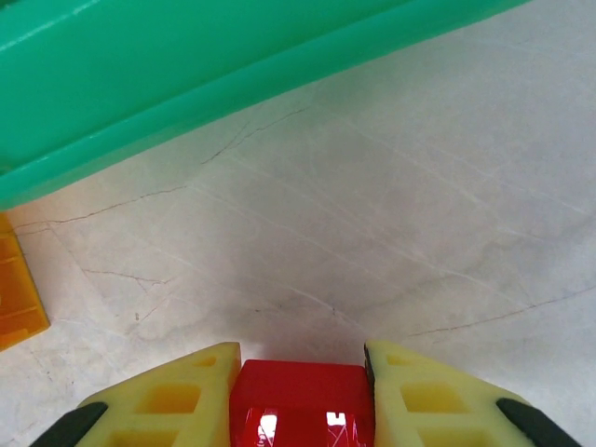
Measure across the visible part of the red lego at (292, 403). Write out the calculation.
Actual size ≈ 2.4 cm
Opposite edges: (230, 403), (372, 403)
Size in the image = 372 − 230 = 142 px
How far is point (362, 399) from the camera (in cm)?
6.3
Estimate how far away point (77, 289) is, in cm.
11.0
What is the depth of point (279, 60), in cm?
6.0
